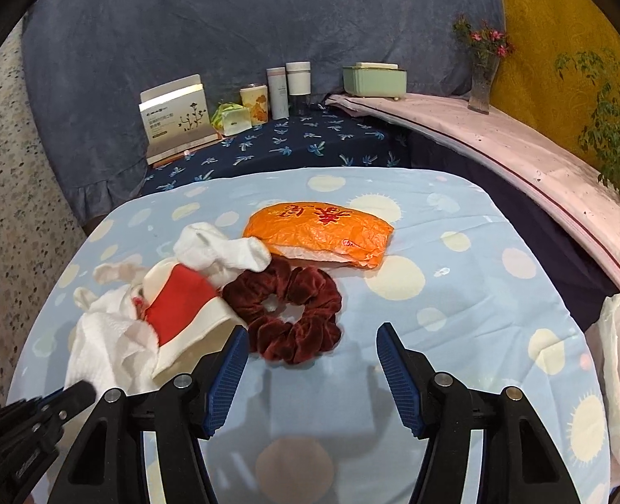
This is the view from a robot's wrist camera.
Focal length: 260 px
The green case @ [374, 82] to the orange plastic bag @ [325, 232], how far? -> Around 716 mm, point to point.
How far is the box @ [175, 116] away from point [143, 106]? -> It comes to 116 mm.
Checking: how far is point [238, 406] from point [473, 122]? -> Roughly 819 mm.
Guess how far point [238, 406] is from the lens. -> Point [238, 406] sits about 140 mm away.
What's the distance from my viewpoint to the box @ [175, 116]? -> Estimated at 639 mm.
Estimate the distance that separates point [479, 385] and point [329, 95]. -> About 963 mm apart.
